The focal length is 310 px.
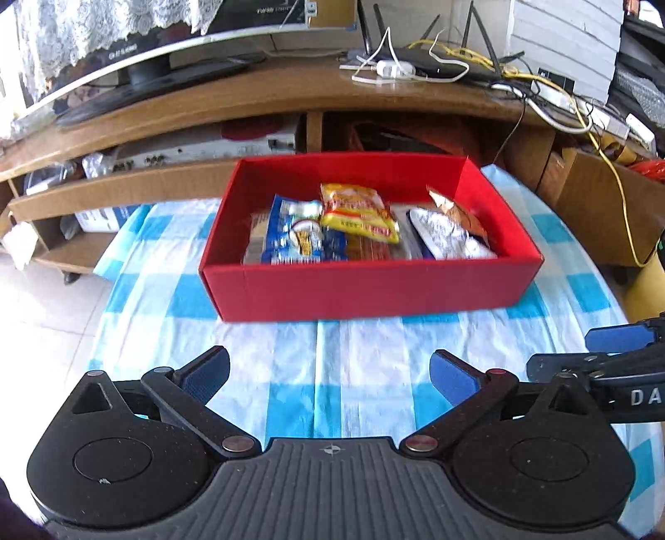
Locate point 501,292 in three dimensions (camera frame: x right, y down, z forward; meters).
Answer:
(0.152, 0.011, 0.248)

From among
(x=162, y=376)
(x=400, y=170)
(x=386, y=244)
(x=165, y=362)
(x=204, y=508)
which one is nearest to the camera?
(x=204, y=508)

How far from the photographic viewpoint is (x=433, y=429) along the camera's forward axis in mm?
65

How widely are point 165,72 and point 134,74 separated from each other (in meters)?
0.082

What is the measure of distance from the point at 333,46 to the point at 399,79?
35.4 centimetres

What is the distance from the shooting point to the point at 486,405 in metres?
0.072

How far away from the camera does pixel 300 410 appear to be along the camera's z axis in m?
0.211

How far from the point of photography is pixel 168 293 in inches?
10.94

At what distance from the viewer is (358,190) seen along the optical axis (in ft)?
1.044

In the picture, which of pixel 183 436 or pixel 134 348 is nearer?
pixel 183 436

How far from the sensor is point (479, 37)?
515mm

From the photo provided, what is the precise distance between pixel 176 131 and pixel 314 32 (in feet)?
1.439

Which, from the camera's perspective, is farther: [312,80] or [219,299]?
[312,80]

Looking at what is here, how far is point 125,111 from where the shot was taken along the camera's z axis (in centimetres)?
37.7

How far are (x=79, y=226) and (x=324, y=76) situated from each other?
651 millimetres

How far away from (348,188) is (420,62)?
0.305 metres

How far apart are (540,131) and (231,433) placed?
61.1 cm

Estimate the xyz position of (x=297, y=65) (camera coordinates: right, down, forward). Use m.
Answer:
(-0.064, -0.397, 0.474)

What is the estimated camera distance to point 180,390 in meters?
0.080

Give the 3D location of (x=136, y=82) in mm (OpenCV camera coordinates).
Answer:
(-446, -452, 495)

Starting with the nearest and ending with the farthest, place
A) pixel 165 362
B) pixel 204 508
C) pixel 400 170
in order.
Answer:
pixel 204 508 → pixel 165 362 → pixel 400 170

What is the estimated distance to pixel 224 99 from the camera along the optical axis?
0.326 metres

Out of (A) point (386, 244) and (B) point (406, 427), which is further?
(A) point (386, 244)
